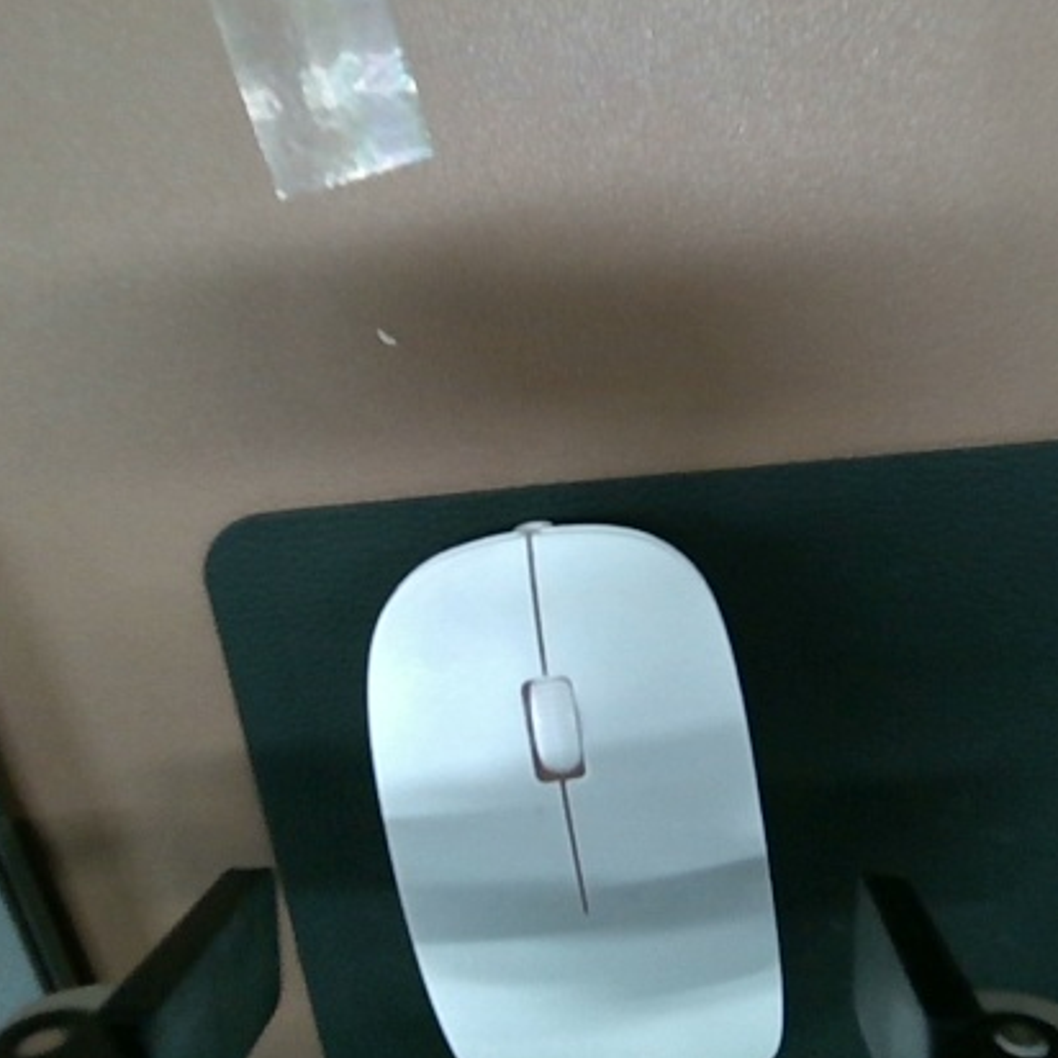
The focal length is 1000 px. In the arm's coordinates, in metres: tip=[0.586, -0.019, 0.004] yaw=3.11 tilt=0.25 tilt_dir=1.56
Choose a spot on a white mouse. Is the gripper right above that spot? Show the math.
White mouse: at (573, 810)
Where the gripper would land: (569, 898)
Error right in the picture ≈ 0.002 m
Error up in the picture ≈ 0.020 m
Picture right, in the arm's axes = (cos(yaw), sin(yaw)) = (cos(3.11), sin(3.11)) = (-1.000, 0.032)
Picture up, in the arm's axes = (-sin(yaw), cos(yaw)) = (-0.032, -1.000)
Move = error right × picture right + error up × picture up = 0.002 × (-1.000, 0.032) + 0.020 × (-0.032, -1.000) = (-0.003, -0.020) m
New position = tip + move = (0.586, -0.019) + (-0.003, -0.020) = (0.583, -0.039) m
Distance to move = √((-0.003)² + (-0.020)²) = 0.02022 m
Lined up (within 0.02 m)? 0.02022 ≥ 0.02, so no
